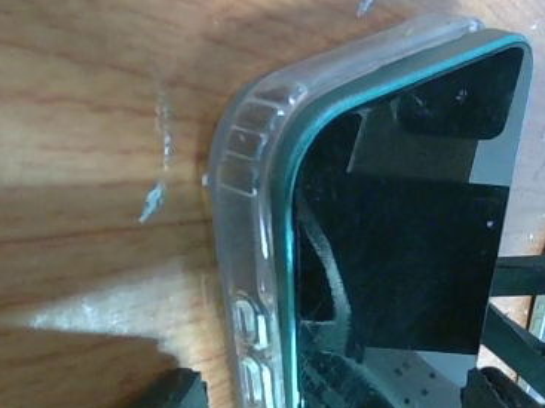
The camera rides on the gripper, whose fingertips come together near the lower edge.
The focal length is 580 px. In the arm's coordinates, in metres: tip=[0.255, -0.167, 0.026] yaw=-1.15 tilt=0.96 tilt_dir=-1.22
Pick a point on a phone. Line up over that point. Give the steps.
Phone: pixel (363, 163)
Spot straight below the gripper: (300, 385)
Offset right in the image ≈ 0.015 m
Offset up in the image ≈ 0.037 m
Image right, in the arm's axes = (cos(yaw), sin(yaw)) = (cos(-1.15), sin(-1.15)) = (0.408, -0.913)
Image up, in the arm's axes = (-sin(yaw), cos(yaw)) = (0.913, 0.408)
Move = offset right * image right + offset up * image up = 0.015 * (0.408, -0.913) + 0.037 * (0.913, 0.408) = (0.040, 0.001) m
Goal = tip + move = (0.255, -0.167) + (0.040, 0.001) = (0.295, -0.166) m
Length of the move = sqrt(0.040^2 + 0.001^2) = 0.040 m
Lined up before the move (within 0.02 m)? 0.040 >= 0.02, so no
